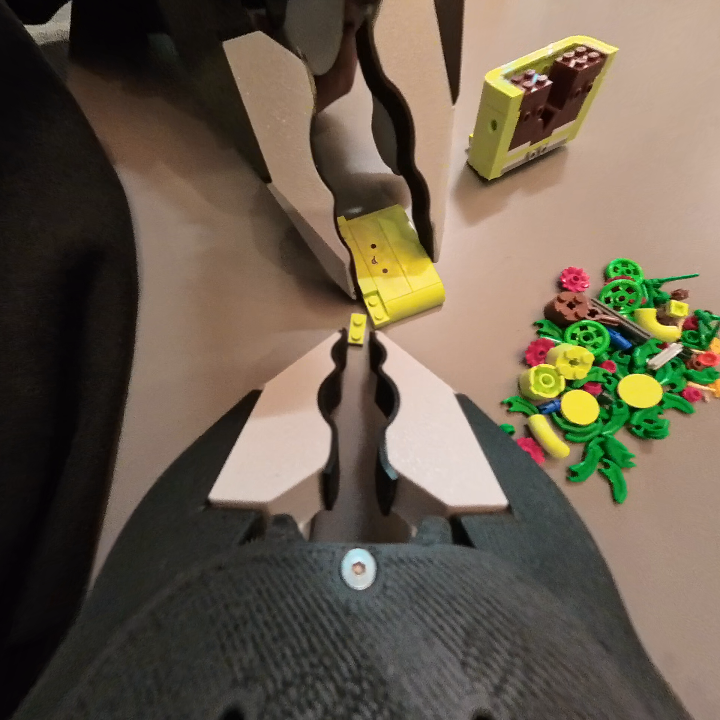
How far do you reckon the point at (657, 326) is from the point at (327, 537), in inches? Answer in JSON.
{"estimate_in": 7.3}
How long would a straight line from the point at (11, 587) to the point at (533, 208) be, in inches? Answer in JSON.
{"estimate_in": 11.5}
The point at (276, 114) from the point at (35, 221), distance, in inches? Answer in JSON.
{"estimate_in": 4.6}
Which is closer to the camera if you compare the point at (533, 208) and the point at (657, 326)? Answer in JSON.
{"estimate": "point at (657, 326)"}
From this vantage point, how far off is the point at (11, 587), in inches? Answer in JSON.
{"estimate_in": 4.3}
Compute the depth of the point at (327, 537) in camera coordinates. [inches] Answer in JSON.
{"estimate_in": 5.2}
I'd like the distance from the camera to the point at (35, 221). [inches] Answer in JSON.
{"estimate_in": 5.2}
